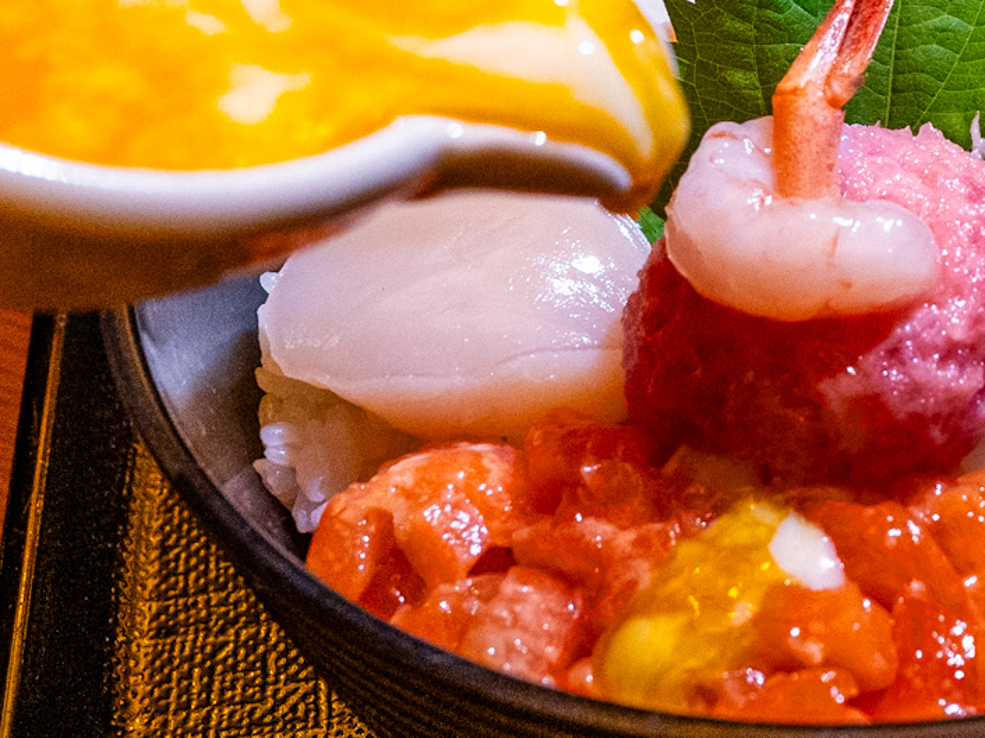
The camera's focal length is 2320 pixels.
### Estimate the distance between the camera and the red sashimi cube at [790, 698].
222 millimetres

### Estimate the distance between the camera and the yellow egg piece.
228 millimetres

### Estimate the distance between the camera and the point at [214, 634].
277 millimetres

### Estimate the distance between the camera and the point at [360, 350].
267 millimetres

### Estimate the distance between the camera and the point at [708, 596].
229 millimetres

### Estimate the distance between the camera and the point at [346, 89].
194 millimetres

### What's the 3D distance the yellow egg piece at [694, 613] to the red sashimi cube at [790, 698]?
13 millimetres

